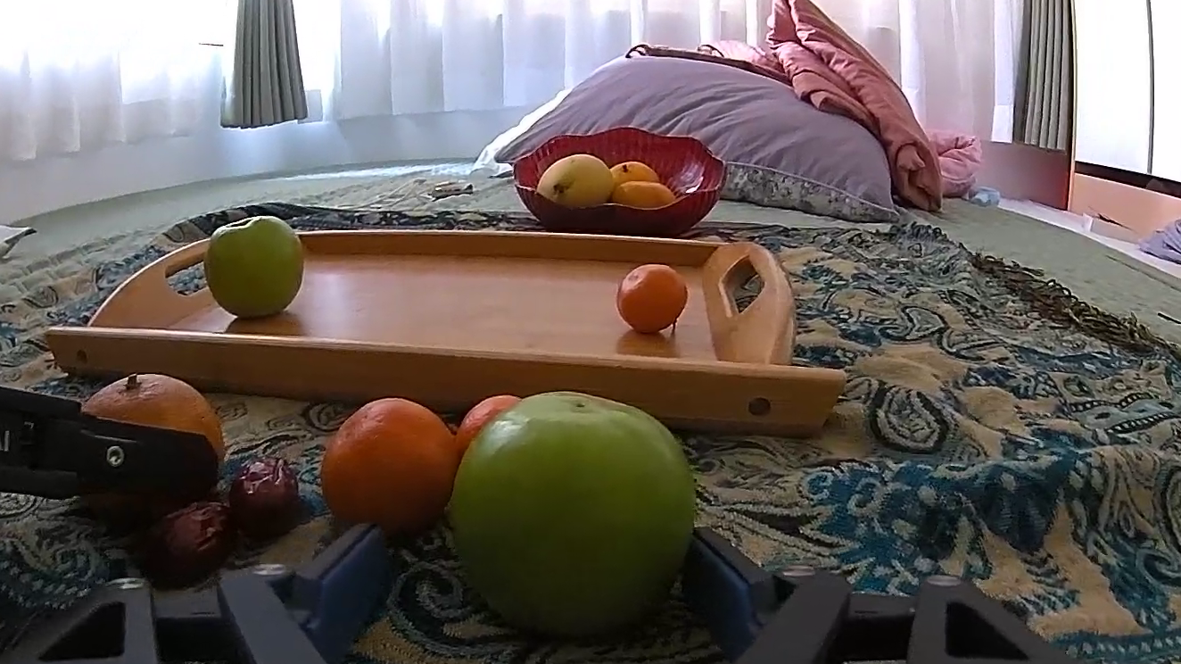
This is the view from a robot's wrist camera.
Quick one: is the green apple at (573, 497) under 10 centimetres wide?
yes
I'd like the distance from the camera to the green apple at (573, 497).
13.2 centimetres
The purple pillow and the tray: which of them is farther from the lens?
the purple pillow
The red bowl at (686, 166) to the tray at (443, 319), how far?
43.9 centimetres
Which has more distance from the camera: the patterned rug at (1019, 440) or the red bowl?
the red bowl
